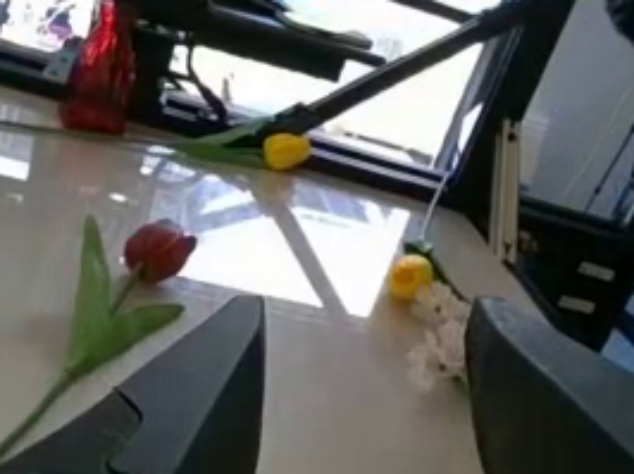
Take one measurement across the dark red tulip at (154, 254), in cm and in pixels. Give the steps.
Real size: about 3.9 cm
Endpoints: (134, 275), (180, 229)
Size in the image = sqrt((180 - 134)^2 + (275 - 229)^2) = 65 px
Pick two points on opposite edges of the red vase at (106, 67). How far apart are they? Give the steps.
Real size: about 5.0 cm
Endpoints: (79, 62), (135, 73)
Size in the image = sqrt((135 - 79)^2 + (73 - 62)^2) = 57 px
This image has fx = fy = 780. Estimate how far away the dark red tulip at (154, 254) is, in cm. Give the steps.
Depth = focal length * real size / size in the image = 780 * 3.9 / 65 = 46.8 cm
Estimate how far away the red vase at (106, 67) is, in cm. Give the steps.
Depth = focal length * real size / size in the image = 780 * 5.0 / 57 = 68.4 cm
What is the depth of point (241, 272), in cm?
52.8
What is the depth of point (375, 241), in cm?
66.6
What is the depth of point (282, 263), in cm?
56.2
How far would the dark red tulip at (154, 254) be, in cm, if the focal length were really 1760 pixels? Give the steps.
Depth = focal length * real size / size in the image = 1760 * 3.9 / 65 = 105.6 cm
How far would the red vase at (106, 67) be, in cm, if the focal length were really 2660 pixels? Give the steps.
Depth = focal length * real size / size in the image = 2660 * 5.0 / 57 = 233.3 cm
